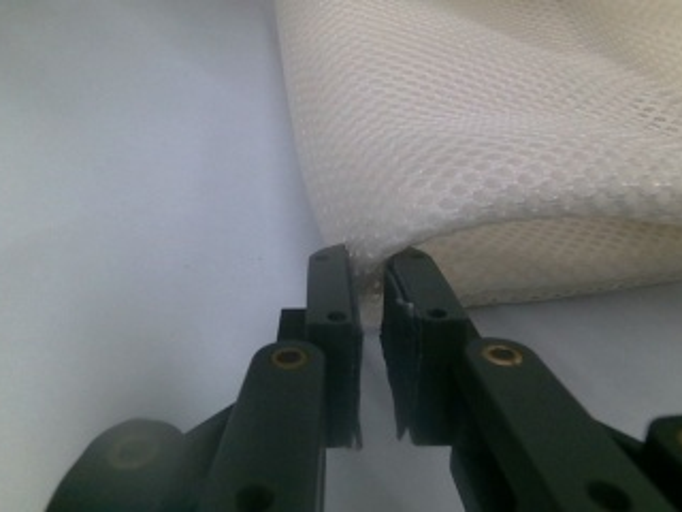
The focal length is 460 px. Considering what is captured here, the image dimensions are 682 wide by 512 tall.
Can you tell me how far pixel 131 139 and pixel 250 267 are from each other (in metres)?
0.07

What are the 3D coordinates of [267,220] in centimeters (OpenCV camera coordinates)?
(-2.4, -1.2, 15.2)

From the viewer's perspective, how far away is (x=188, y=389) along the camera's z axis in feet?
0.40

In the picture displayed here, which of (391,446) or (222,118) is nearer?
(391,446)

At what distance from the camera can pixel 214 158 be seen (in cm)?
16.5

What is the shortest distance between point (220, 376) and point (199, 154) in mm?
83

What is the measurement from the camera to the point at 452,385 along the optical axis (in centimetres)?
7.4

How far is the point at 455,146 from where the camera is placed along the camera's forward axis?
0.309ft

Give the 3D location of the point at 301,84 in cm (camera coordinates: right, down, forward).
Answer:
(-1.4, -6.1, 16.3)

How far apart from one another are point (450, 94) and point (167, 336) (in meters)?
0.11

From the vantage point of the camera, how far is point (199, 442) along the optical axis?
0.06m

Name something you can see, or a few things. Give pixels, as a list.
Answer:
- mesh (538, 129)

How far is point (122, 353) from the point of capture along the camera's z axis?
12.8 cm

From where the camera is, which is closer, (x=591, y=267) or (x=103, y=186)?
(x=591, y=267)

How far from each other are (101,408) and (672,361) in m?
0.15

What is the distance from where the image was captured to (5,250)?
0.474 ft

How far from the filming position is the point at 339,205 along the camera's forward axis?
11.5cm

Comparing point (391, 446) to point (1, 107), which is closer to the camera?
point (391, 446)
